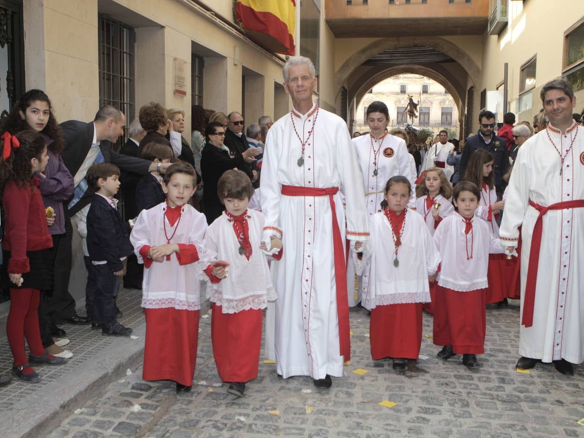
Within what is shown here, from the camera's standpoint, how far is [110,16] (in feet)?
26.3

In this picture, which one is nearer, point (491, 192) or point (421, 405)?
point (421, 405)

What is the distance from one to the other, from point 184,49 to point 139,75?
104cm

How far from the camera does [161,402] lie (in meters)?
4.24

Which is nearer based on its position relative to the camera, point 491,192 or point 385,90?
point 491,192

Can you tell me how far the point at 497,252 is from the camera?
19.9ft

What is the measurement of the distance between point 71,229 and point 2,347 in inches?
41.0

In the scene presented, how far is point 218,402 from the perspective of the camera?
423cm

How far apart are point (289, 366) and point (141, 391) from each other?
3.36 ft

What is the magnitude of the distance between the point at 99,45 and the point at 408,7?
1669cm

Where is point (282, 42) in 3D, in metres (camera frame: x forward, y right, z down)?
(13.25, -0.20, -3.61)

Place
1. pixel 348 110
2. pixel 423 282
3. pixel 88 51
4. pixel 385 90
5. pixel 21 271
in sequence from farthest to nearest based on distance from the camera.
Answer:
pixel 385 90 → pixel 348 110 → pixel 88 51 → pixel 423 282 → pixel 21 271

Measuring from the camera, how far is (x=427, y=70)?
3614cm

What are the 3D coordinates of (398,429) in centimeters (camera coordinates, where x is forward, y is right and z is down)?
(380, 63, 124)

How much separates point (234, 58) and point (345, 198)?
804 cm

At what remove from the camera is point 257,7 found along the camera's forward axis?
11952 millimetres

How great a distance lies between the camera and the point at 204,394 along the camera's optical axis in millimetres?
4379

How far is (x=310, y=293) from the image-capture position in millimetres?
4502

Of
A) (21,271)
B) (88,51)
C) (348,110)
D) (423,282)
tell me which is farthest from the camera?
(348,110)

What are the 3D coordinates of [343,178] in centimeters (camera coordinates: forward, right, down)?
(455, 36, -28)

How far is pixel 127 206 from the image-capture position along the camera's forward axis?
22.7 ft

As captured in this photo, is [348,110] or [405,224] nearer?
[405,224]

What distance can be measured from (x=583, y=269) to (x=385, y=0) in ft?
63.9
